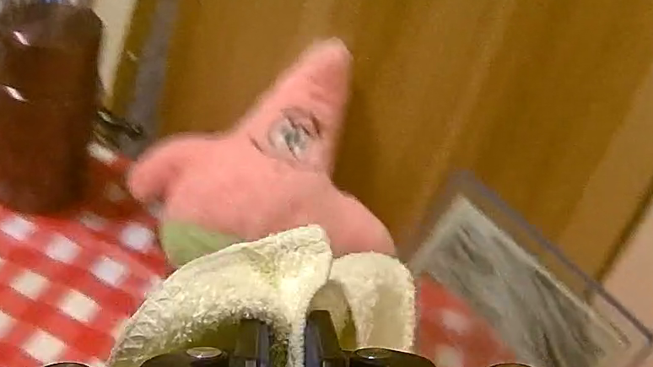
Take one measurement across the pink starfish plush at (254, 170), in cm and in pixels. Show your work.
Actual size ≈ 18.8 cm
Edges: (137, 198), (336, 152)
Size in pixels = √((336 − 137)² + (198 − 152)²) = 204 px
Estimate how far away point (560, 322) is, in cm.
43.9
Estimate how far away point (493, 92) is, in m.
0.557
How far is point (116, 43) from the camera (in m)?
1.171
